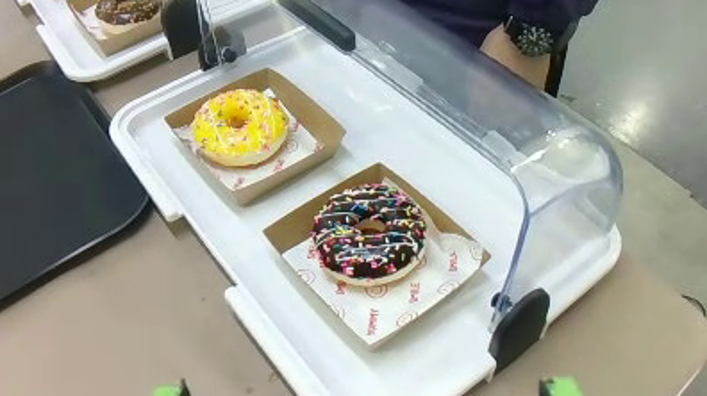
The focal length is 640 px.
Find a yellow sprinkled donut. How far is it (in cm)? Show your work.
Location: (238, 125)
Edge pixels: (191, 128), (286, 128)
Apparent span = 286 - 191 = 95 px
Actual span ≈ 9.5 cm
Distance = focal length * actual span / apparent span = 640 * 9.5 / 95 = 64.0 cm
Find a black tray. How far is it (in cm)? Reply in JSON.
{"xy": [15, 188], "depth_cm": 62.9}
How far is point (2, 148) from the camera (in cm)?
67.2
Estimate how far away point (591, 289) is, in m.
0.515
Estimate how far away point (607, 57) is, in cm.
225.2
